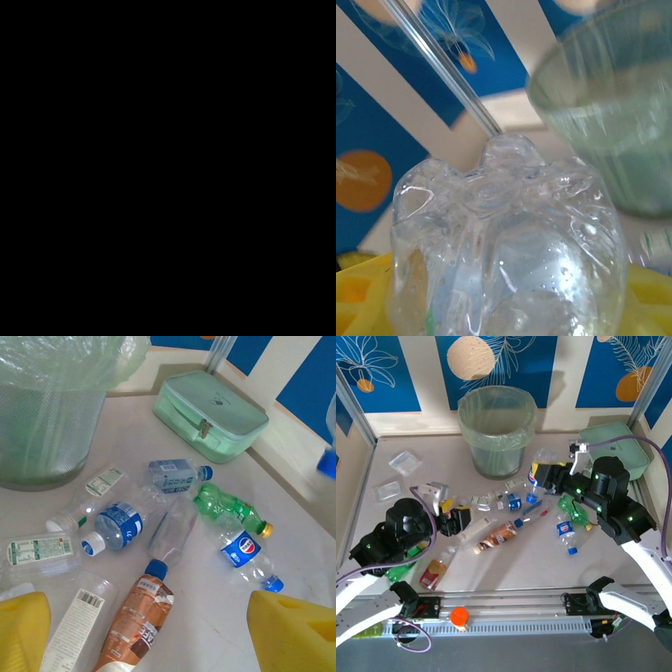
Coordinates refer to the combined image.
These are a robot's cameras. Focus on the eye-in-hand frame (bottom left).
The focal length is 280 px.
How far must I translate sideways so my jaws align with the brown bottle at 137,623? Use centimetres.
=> left: 1.1 cm
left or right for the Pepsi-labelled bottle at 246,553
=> right
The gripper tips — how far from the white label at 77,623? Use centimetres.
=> 23.9 cm
